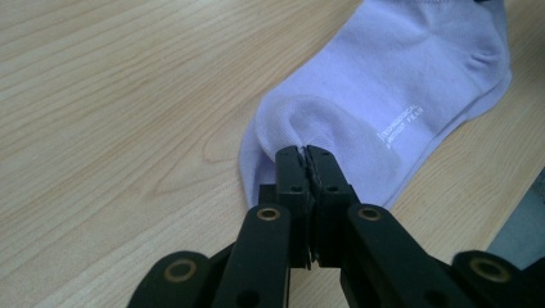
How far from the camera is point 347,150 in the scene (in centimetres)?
13.3

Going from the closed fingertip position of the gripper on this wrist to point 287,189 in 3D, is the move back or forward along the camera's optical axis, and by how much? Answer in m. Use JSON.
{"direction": "back", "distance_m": 0.035}

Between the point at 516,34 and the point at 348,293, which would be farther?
the point at 516,34

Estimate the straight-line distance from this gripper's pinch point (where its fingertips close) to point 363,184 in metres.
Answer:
0.037

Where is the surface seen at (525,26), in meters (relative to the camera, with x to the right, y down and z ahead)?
(0.195, -0.099, 0.214)

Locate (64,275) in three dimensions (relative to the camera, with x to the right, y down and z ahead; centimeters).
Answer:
(-8.6, 5.0, 11.5)

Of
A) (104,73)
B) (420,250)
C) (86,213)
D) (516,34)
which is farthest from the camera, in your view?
(516,34)

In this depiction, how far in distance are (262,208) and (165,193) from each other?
7.7 cm

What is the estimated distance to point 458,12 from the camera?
18.5 cm

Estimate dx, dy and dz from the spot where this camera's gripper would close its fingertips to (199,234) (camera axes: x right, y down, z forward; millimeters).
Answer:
(-43, 29, 14)

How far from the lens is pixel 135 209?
0.128m

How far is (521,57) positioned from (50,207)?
1.000 feet

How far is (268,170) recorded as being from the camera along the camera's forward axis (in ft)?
0.437

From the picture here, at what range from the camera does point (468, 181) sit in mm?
156

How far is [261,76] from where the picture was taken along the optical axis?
16.6 cm

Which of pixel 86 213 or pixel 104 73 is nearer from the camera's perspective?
pixel 86 213

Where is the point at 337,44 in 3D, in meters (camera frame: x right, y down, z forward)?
(0.040, -0.067, 0.170)

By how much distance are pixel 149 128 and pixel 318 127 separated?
0.086 meters

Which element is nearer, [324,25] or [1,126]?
[1,126]

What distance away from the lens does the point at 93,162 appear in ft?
0.440

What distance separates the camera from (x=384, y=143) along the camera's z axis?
0.491 ft

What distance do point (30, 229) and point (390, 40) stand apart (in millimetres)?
208

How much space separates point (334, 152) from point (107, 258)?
4.38 inches

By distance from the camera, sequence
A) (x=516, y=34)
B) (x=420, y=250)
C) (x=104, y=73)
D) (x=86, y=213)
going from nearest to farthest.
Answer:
1. (x=420, y=250)
2. (x=86, y=213)
3. (x=104, y=73)
4. (x=516, y=34)

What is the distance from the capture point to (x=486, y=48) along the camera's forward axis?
18.4 cm

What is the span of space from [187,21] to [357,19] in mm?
106

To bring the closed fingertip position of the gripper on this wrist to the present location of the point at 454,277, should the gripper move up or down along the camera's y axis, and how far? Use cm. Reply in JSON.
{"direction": "down", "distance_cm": 1.8}
